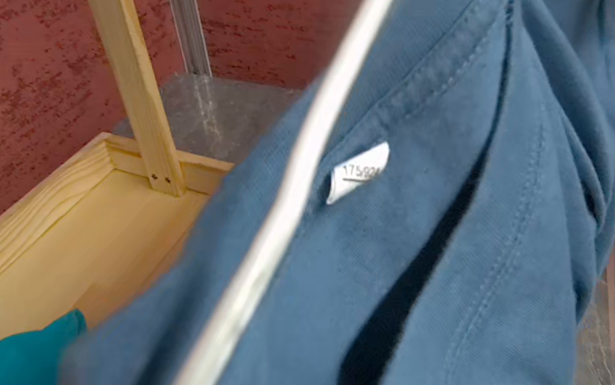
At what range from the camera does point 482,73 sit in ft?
0.38

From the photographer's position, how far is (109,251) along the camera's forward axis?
1.885 ft

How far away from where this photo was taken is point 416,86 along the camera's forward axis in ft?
0.35

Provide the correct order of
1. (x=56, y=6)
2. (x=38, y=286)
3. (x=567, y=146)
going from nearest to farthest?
1. (x=567, y=146)
2. (x=38, y=286)
3. (x=56, y=6)

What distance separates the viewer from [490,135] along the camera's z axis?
0.12 m

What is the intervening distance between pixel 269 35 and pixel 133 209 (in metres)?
0.39

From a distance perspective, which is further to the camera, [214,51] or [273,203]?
[214,51]

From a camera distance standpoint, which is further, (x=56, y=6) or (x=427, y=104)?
(x=56, y=6)

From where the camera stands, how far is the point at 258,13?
33.30 inches

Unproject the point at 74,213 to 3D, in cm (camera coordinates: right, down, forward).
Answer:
(-30.2, 2.7, 62.8)

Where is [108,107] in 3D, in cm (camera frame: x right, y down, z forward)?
(-31.1, -12.2, 76.6)

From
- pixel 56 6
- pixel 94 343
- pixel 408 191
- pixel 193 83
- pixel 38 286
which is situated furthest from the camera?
pixel 193 83

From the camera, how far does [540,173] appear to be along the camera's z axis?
0.12 meters

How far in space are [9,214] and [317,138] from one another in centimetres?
58.5

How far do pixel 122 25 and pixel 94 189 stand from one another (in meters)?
0.24

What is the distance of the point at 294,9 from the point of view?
0.81 meters

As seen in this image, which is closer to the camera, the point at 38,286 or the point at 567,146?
the point at 567,146

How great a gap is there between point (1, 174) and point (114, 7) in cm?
27.6

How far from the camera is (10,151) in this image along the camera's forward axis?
0.62m

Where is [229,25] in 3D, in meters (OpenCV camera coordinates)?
(-0.139, -0.275, 0.883)

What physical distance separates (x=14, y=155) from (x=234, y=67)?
16.66 inches

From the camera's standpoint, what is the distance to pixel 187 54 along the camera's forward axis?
0.93 meters

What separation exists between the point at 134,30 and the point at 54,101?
0.23m
